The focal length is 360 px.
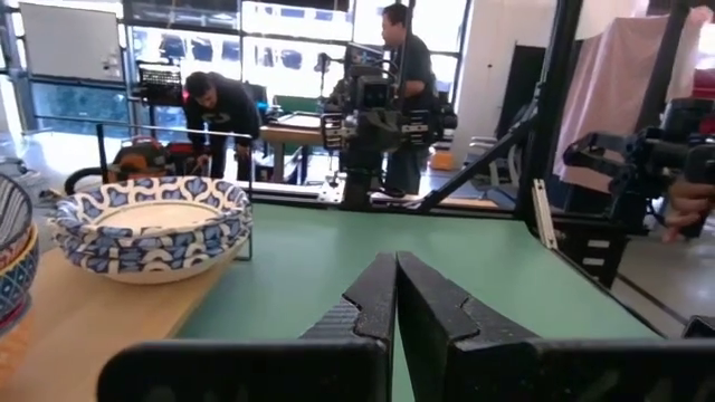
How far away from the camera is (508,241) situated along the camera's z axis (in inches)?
27.66

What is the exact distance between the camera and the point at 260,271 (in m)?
0.508

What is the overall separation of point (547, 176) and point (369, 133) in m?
0.457

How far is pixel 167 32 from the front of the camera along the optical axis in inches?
161.40

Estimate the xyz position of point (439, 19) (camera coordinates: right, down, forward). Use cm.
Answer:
(98.9, -232.8, 450.9)

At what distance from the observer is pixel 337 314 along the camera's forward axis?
0.067 m

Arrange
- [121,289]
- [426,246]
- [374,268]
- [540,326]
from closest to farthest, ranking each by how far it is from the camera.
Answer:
[374,268], [121,289], [540,326], [426,246]

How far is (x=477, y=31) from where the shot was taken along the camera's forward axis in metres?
4.421

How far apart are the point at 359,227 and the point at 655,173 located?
0.630 metres

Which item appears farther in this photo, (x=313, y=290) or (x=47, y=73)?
(x=47, y=73)

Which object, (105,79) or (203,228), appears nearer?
(203,228)

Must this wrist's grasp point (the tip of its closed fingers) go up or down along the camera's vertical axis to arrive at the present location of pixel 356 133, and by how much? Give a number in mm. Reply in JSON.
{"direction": "up", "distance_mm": 134}

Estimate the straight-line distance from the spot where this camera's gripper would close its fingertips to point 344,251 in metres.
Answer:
0.490

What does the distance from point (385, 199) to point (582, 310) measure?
0.432 m

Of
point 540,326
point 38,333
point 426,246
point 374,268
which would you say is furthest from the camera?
point 426,246

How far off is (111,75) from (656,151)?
15.964 feet

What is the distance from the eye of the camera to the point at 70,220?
12.39 inches

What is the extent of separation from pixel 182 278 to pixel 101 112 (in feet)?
15.322

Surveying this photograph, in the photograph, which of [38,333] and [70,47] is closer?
[38,333]

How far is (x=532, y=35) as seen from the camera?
432.3 centimetres

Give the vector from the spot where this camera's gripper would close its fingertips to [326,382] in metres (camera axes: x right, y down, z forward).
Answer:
(-0.013, -0.001, -0.074)

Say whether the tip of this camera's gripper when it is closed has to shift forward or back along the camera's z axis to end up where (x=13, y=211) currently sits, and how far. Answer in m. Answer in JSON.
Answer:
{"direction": "forward", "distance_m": 0.111}

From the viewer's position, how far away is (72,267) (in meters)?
0.391

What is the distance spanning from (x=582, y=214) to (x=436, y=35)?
4.346 metres

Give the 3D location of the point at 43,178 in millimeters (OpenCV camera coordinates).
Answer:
(-2747, -233, 3092)

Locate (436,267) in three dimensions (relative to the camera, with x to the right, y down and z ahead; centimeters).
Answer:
(11.9, 9.8, 56.8)

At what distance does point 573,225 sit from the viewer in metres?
0.766
